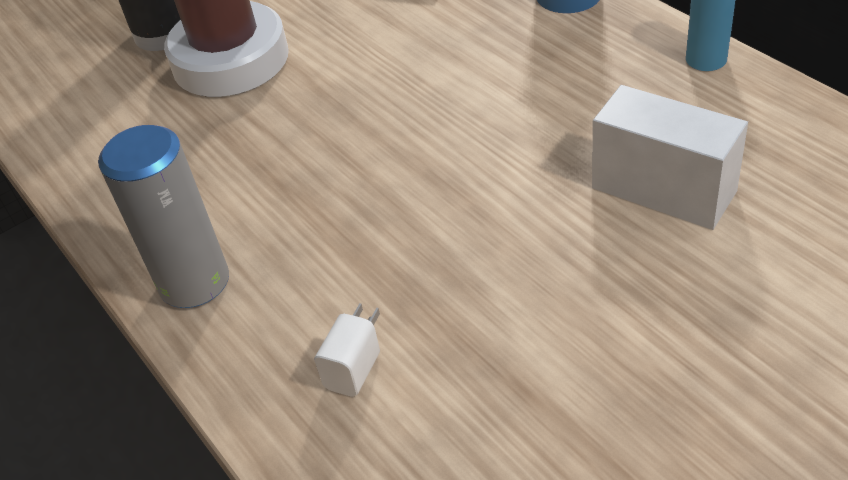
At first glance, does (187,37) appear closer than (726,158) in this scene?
No

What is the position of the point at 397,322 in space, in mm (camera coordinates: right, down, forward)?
(-18, 57, 684)

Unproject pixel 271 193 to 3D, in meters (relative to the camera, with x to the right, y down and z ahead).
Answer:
(-0.122, -0.037, 0.790)

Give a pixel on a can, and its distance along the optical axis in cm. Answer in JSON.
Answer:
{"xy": [165, 214], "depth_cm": 64.5}

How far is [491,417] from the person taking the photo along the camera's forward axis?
623mm

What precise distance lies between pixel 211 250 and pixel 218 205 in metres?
0.102

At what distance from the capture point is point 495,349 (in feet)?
2.162

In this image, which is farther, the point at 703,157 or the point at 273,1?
the point at 273,1

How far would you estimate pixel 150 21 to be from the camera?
923 millimetres

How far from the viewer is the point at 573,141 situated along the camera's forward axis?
2.597 feet

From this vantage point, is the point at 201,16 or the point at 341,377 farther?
the point at 201,16

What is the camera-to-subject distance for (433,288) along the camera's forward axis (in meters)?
0.702

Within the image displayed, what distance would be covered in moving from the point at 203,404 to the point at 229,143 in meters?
0.266

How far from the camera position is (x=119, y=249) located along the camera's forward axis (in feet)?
2.511

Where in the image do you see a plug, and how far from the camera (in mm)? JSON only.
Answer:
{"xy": [348, 353], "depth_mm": 623}

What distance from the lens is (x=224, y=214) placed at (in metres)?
0.779

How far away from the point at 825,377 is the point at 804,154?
0.207 meters

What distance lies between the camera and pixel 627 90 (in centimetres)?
72.1

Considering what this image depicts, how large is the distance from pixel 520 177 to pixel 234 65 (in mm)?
276
